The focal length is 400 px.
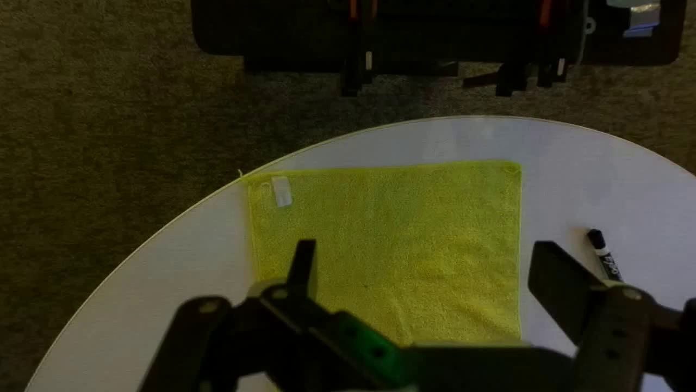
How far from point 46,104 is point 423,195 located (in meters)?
1.160

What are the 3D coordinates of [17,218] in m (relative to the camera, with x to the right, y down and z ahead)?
(-0.981, 0.059, 1.178)

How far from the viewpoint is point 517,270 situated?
56.9cm

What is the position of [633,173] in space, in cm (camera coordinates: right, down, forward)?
(39.8, -3.4, 56.2)

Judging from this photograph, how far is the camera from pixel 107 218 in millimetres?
1205

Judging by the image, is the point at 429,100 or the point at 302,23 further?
the point at 429,100

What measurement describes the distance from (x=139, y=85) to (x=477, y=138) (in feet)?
3.356

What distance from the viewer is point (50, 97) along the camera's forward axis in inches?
44.38

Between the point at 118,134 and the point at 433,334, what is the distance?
3.488 feet

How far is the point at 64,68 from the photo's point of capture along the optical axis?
111.7 centimetres

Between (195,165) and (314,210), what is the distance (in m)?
0.820

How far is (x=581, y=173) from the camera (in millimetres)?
552

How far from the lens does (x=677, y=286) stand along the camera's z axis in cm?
61.0

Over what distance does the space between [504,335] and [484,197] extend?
213 mm

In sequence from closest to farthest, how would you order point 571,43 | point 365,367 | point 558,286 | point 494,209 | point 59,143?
point 365,367 → point 558,286 → point 571,43 → point 494,209 → point 59,143

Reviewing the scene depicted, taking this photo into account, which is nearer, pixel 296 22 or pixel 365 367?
pixel 365 367

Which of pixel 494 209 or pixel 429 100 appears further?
pixel 429 100

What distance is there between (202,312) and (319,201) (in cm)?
40.9

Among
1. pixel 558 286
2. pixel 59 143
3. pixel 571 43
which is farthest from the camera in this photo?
pixel 59 143

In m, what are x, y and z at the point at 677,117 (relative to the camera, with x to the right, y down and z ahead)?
(1.082, -0.267, 1.320)

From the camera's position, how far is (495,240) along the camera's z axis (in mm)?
548

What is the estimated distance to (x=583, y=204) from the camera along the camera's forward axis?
1.847 feet

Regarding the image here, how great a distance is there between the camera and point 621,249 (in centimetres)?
58.6
